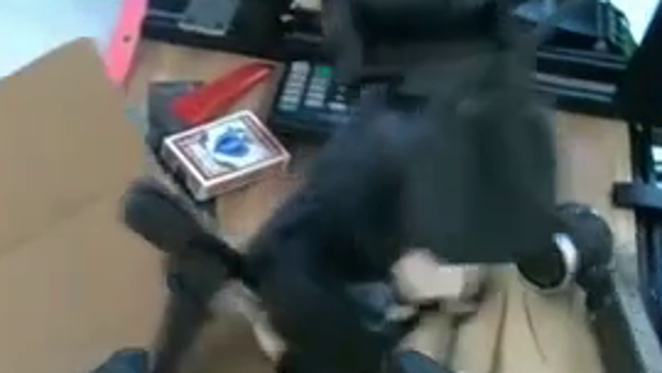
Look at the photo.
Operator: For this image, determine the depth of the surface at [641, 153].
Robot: 31.4 in.
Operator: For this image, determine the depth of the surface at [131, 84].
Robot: 30.7 in.
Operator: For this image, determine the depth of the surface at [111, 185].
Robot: 20.3 in.
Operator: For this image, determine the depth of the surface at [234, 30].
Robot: 32.5 in.
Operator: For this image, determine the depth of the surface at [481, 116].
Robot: 12.2 in.
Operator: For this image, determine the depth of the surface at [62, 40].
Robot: 31.6 in.
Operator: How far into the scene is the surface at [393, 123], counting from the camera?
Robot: 13.5 in.
